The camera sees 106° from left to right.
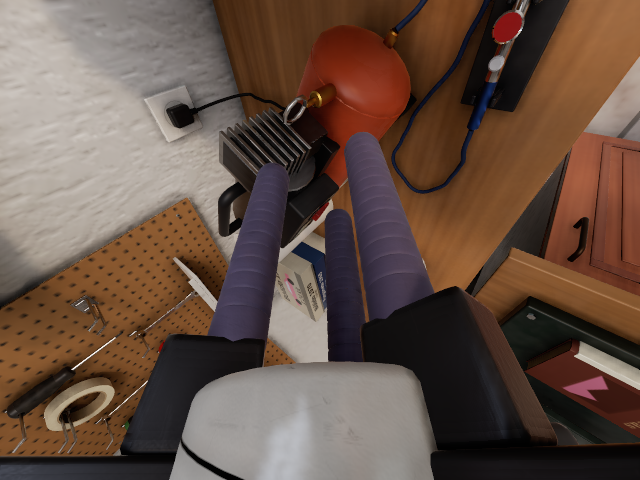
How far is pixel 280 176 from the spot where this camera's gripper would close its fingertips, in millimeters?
29

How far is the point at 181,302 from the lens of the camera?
2.123ft

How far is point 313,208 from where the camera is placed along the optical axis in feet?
0.959

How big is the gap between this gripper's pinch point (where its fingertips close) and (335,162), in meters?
0.213

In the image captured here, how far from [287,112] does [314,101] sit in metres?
0.039

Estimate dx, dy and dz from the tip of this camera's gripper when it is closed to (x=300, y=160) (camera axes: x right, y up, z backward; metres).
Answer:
(-0.023, 0.050, -0.119)

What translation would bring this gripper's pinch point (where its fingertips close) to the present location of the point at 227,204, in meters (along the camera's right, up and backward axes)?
(-0.103, 0.004, -0.128)

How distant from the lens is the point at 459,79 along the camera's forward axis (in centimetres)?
30.0

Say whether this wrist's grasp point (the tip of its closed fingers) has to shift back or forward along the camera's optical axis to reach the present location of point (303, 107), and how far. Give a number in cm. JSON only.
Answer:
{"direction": "forward", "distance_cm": 9.9}

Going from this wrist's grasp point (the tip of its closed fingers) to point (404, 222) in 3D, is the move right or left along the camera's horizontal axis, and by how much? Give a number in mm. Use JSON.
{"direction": "right", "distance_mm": 23}

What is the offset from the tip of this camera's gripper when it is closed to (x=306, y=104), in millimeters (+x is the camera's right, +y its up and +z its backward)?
(-15, 96, -96)

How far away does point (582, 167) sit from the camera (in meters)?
0.667

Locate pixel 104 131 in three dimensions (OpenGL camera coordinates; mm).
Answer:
(-375, 189, -421)

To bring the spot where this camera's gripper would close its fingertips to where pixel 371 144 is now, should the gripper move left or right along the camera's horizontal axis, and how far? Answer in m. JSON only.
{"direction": "right", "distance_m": 0.020}

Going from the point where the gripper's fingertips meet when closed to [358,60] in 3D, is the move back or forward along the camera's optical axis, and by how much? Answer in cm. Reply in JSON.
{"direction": "forward", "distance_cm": 11.1}

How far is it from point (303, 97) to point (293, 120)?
1.04 inches

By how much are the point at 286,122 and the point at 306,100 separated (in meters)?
0.027

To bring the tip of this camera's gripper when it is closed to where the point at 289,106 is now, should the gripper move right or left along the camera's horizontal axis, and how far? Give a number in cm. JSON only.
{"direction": "left", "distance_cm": 2.9}

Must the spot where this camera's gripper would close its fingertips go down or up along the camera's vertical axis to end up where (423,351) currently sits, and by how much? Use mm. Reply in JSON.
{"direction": "down", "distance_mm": 55}

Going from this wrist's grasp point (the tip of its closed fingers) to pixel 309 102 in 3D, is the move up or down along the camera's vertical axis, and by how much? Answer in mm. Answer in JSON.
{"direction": "up", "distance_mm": 99}
